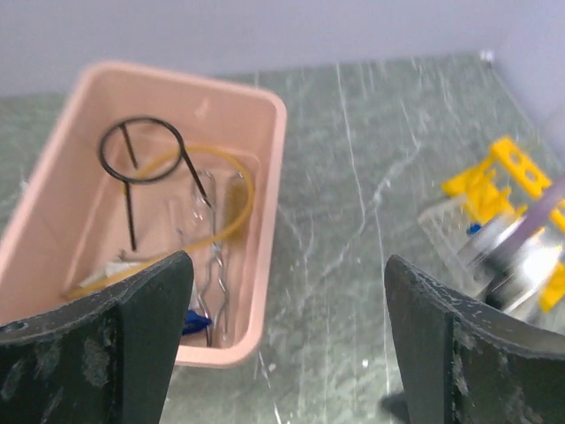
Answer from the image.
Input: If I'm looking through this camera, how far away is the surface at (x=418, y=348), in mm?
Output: 103mm or so.
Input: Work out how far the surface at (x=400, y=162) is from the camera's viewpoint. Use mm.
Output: Somewhere near 600mm.
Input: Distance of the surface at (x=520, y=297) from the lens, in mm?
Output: The camera is 212mm from the surface at (x=520, y=297).
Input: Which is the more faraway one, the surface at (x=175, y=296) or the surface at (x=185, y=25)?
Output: Looks like the surface at (x=185, y=25).
